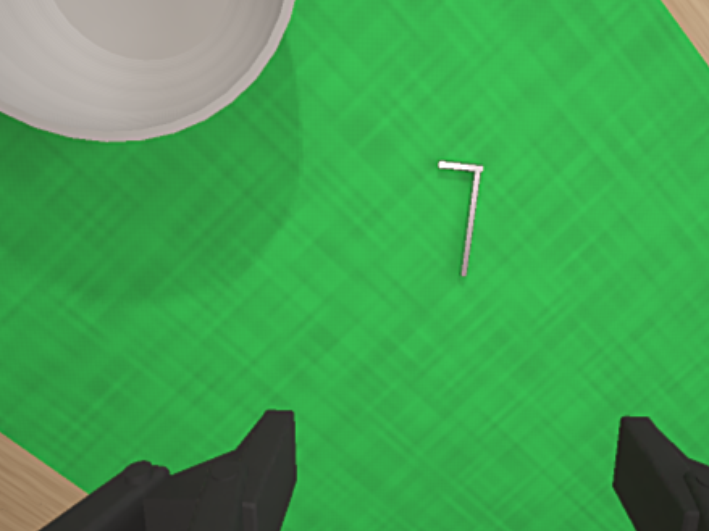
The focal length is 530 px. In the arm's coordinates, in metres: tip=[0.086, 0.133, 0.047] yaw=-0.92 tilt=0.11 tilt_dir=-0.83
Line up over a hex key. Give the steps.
Hex key: at (470, 209)
Where the gripper would land: (407, 293)
Error right in the image ≈ 0.024 m
Error up in the image ≈ 0.035 m
Image right, in the arm's axes = (cos(yaw), sin(yaw)) = (cos(-0.92), sin(-0.92)) = (0.606, -0.796)
Image up, in the arm's axes = (-sin(yaw), cos(yaw)) = (0.796, 0.606)
Move = error right × image right + error up × image up = 0.024 × (0.606, -0.796) + 0.035 × (0.796, 0.606) = (0.042, 0.002) m
Goal = tip + move = (0.086, 0.133) + (0.042, 0.002) = (0.128, 0.135) m
Length of the move = √(0.042² + 0.002²) = 0.042 m
Lined up already (within 0.02 m)? 0.042 ≥ 0.02, so no
